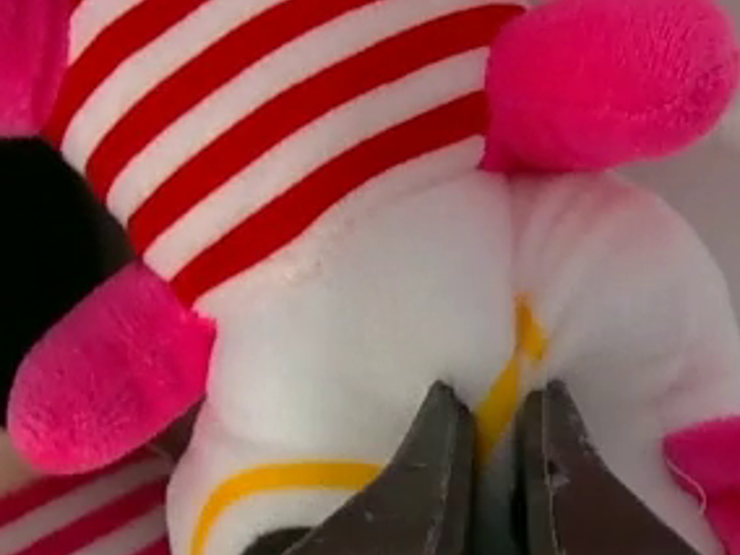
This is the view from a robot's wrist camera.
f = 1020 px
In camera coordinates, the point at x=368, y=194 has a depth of 147 millimeters.
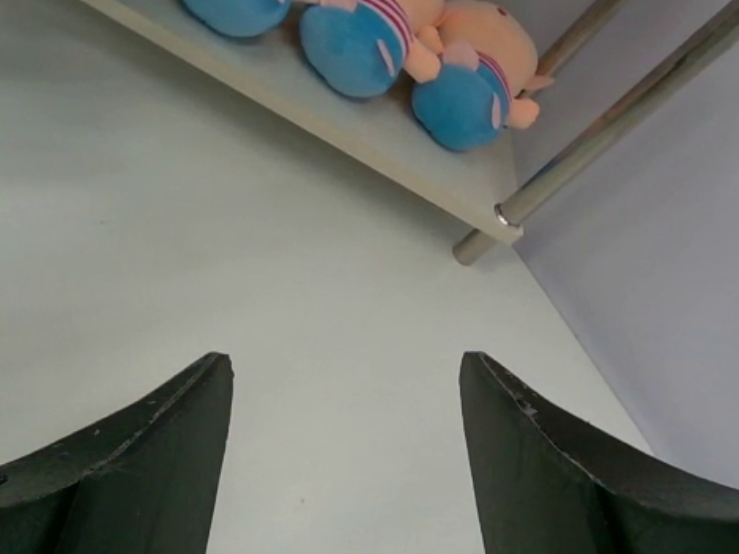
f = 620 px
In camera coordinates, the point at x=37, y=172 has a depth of 389 millimeters.
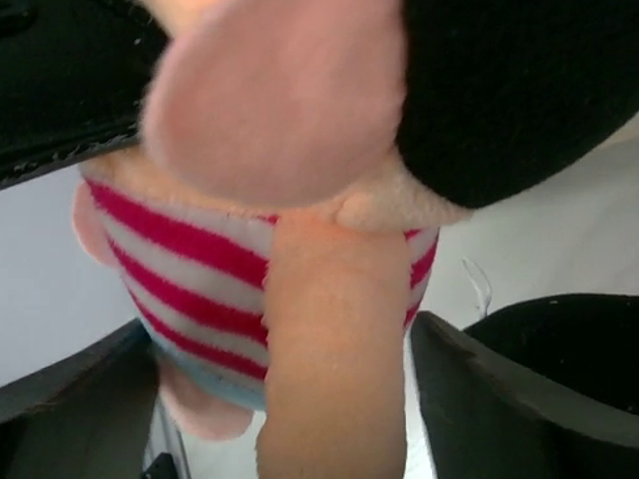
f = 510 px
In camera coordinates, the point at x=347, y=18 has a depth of 52 millimeters.
